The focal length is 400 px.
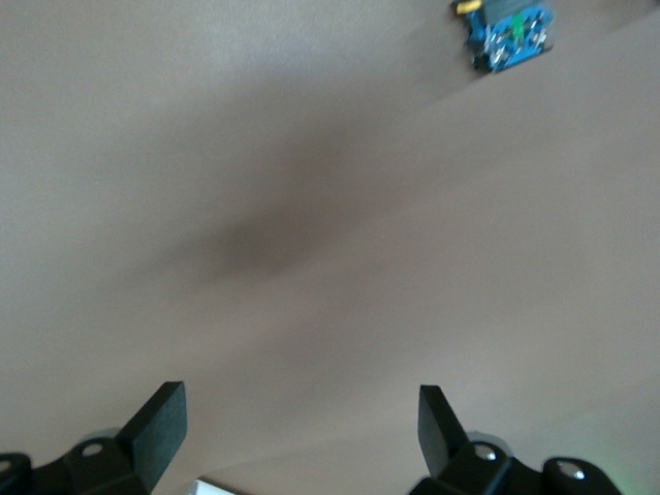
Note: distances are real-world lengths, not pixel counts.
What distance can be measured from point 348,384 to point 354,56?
9.82 inches

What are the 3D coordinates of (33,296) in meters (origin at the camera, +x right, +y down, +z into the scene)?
(-0.207, 0.034, 0.277)

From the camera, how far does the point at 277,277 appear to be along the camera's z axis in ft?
0.945

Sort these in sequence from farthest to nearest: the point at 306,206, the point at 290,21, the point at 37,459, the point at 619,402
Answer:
the point at 619,402, the point at 37,459, the point at 306,206, the point at 290,21

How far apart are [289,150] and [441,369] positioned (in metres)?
0.222

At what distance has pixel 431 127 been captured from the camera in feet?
0.832

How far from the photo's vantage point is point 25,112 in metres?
0.229

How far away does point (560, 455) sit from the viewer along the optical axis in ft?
1.315

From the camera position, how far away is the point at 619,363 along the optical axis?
0.354m

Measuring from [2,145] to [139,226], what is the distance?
0.286 ft

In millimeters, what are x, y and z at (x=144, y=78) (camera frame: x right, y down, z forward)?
(-106, -97, 227)

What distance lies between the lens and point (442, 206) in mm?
276

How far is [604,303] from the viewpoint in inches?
12.79

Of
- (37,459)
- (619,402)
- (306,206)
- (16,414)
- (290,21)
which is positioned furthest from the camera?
(619,402)

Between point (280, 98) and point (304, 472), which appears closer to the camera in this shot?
point (280, 98)

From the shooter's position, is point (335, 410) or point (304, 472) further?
point (304, 472)

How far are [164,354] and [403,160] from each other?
9.01 inches

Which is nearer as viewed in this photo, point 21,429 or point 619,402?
point 21,429

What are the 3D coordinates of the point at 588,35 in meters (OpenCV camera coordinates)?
(0.156, -0.128, 0.239)

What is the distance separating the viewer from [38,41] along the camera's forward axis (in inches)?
8.50

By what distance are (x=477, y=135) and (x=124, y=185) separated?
0.748 ft

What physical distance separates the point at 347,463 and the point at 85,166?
1.090ft

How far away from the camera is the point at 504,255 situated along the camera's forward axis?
0.976 feet
